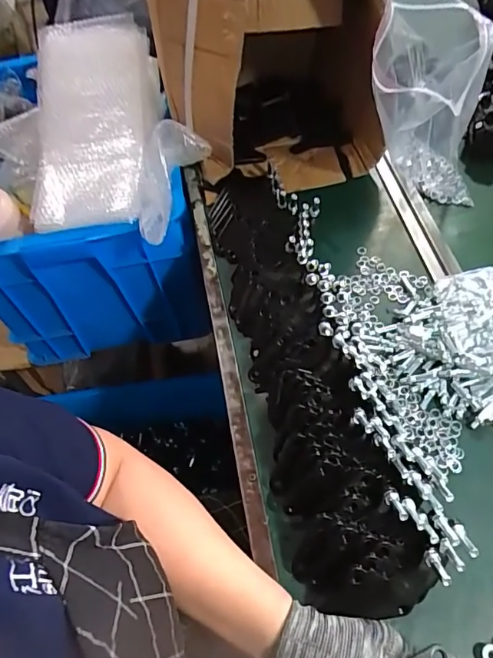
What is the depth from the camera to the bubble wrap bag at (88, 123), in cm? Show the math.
Opposite edges: (102, 16), (94, 225)
Physical size across the view: about 30.0 cm
Apparent size = sqrt((102 - 94)^2 + (225 - 16)^2) = 209 px
Focal length: about 460 px
Depth = focal length * physical size / apparent size = 460 * 30.0 / 209 = 66.0 cm
